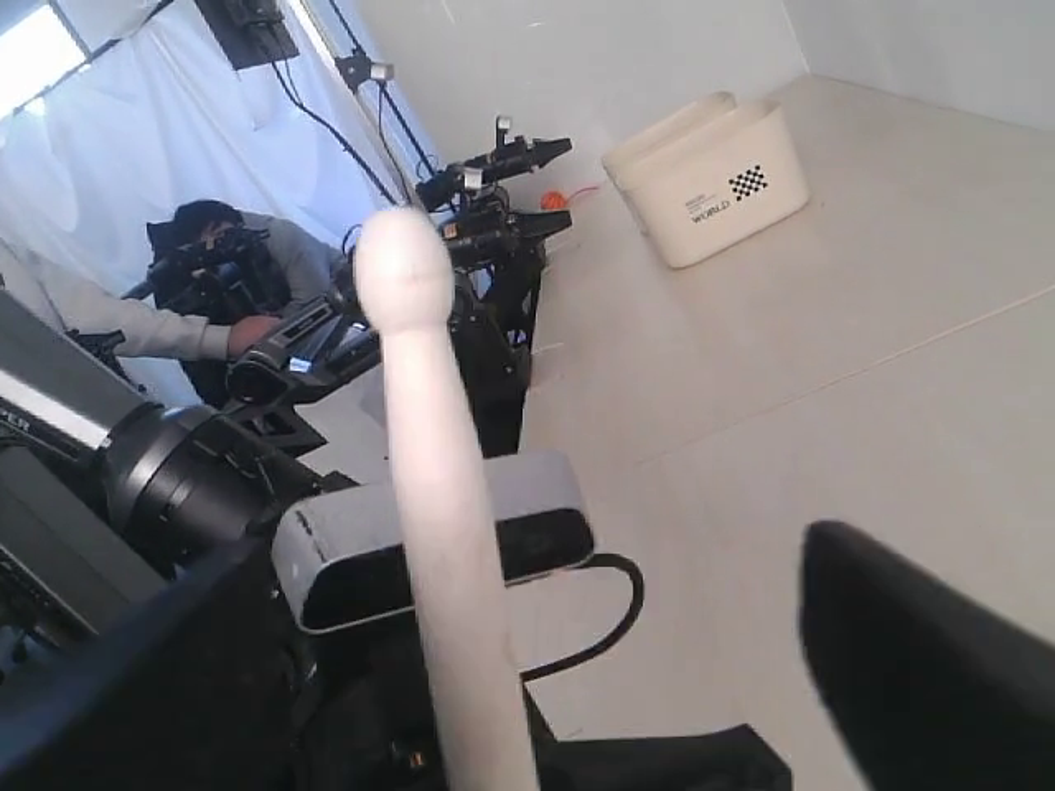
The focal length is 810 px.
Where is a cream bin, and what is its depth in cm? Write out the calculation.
Location: (709, 173)
Edges: (633, 213), (790, 135)
Size in the image = sqrt((790 - 633)^2 + (213 - 135)^2) = 175 px
Actual size: about 23.2 cm
Depth = focal length * actual size / size in the image = 810 * 23.2 / 175 = 107.4 cm
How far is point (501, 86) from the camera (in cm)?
191.5
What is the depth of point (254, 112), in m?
2.840
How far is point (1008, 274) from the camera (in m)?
0.731
